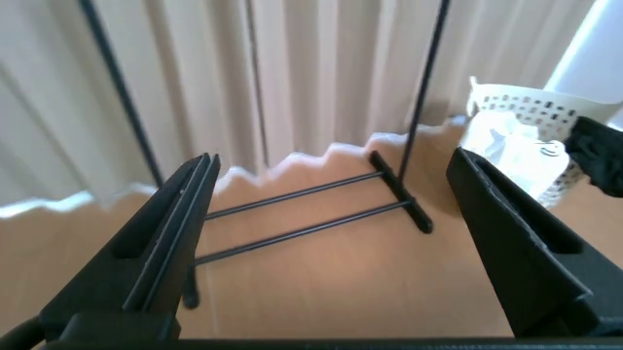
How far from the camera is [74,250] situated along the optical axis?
3.238 feet

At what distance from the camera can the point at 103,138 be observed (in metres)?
0.984

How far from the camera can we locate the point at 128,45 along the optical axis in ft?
2.726

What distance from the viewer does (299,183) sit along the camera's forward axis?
1.217 meters

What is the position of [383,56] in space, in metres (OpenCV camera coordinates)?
(0.257, -0.402, 1.095)

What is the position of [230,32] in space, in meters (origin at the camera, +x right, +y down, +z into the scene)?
(-0.212, -0.388, 0.875)

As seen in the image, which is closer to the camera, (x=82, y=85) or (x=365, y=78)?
(x=82, y=85)

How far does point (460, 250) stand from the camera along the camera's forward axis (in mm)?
989

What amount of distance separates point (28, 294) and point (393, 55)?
1356 millimetres

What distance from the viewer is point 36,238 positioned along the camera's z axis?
3.352ft

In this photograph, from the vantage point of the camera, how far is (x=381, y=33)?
3.355ft

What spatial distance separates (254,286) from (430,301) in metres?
0.488

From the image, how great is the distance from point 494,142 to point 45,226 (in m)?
1.431

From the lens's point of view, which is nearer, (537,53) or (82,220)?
(82,220)

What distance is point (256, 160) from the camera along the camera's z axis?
1.159 m

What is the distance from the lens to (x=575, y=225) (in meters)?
1.062

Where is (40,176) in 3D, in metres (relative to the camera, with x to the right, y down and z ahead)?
(-0.845, 0.009, 1.005)

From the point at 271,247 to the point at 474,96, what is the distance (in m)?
0.838

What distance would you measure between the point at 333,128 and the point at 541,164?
2.328 ft

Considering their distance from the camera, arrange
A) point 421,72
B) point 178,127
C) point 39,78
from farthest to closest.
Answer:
point 421,72 > point 178,127 > point 39,78

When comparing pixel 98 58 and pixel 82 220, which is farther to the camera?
pixel 82 220

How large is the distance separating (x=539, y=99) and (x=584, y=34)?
0.554 metres

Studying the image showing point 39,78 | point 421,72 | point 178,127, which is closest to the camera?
point 39,78
